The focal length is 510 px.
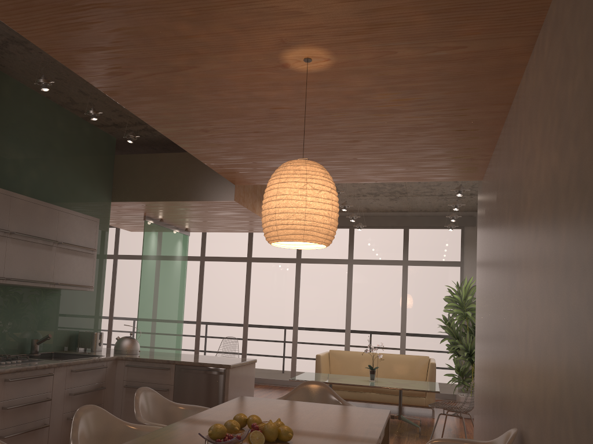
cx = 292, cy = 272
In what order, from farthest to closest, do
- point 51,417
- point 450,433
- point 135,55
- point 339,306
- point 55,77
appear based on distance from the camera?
point 339,306
point 450,433
point 55,77
point 51,417
point 135,55

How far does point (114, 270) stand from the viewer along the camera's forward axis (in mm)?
11009

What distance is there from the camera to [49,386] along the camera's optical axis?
13.6 feet

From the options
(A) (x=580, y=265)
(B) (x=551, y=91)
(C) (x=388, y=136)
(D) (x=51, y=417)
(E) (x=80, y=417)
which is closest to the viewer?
(A) (x=580, y=265)

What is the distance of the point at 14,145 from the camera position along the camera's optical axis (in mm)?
4639

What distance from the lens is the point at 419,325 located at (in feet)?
30.5

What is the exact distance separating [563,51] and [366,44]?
97cm

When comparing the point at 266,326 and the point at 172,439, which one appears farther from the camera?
the point at 266,326

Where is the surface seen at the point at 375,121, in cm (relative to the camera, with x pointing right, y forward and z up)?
(59, 364, 107)

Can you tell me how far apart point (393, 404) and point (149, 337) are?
364 centimetres

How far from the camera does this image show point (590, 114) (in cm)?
161

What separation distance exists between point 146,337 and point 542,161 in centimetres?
580

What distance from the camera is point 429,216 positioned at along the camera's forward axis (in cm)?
943

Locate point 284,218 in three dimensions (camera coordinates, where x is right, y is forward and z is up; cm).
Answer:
(-4, 254, 27)

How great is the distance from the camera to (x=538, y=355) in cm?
228

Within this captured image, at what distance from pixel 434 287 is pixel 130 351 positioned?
19.3 feet

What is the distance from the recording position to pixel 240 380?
5.04 metres

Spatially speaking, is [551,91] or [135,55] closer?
[551,91]

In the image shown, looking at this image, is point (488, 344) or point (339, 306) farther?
point (339, 306)

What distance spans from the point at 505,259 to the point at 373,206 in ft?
19.4

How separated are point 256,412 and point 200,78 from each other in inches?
80.0

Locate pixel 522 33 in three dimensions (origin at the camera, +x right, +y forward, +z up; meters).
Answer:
(1.10, 2.45, 1.14)

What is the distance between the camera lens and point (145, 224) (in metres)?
6.87
